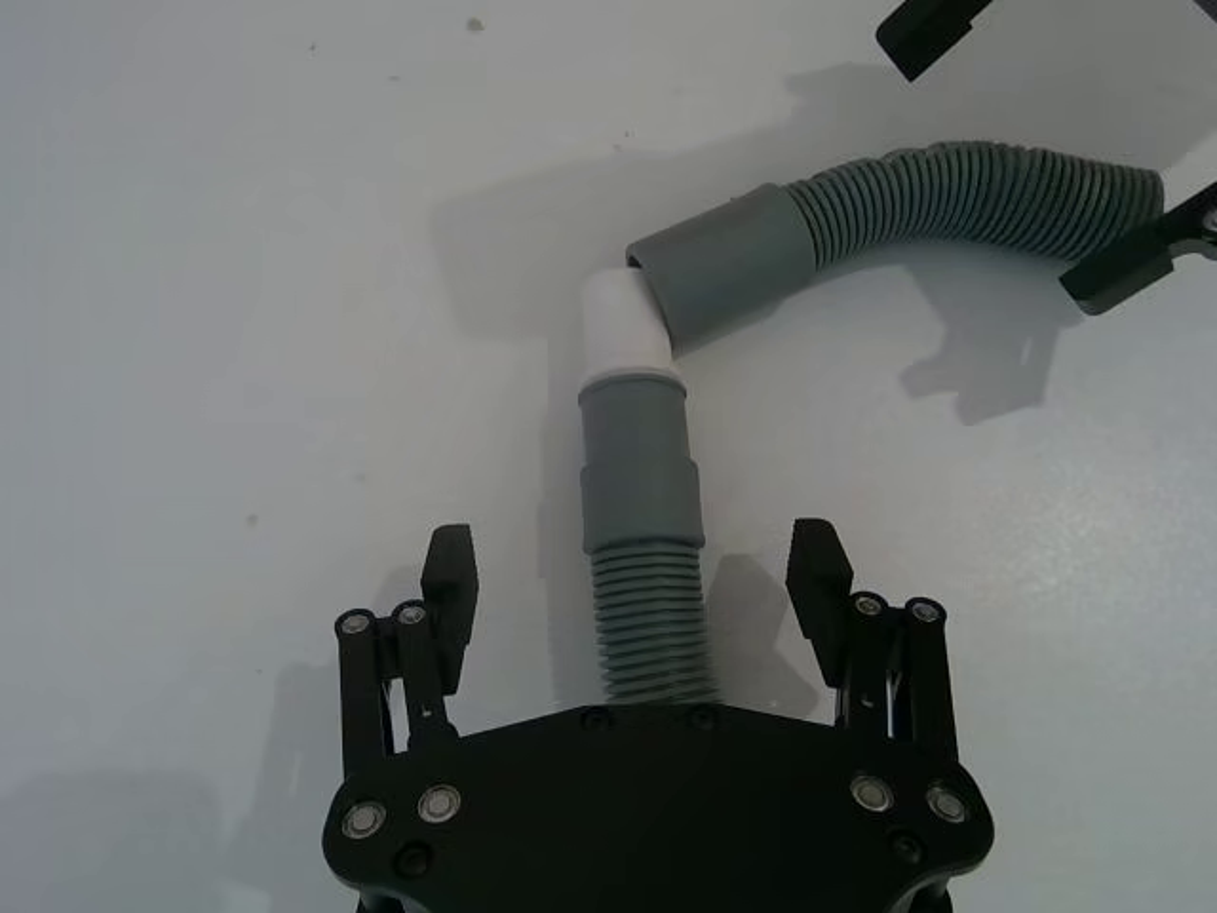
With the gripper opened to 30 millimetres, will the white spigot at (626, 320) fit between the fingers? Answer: yes
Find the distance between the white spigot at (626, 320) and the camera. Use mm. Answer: about 143 millimetres
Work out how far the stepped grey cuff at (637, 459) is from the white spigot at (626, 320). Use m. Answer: about 0.030 metres
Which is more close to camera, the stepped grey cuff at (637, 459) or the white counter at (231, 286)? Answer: the stepped grey cuff
